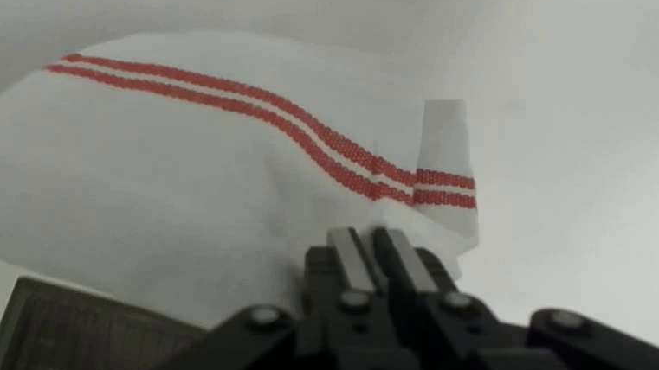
the spot at column 74, row 42 distance from lens	348 mm
the spot at column 481, row 85 range from camera	395 mm
the spot at column 480, row 110 vs the spot at column 655, row 246 nearer	the spot at column 480, row 110
camera range to the spot at column 650, row 198	457 mm
distance camera to the spot at column 627, row 110	418 mm
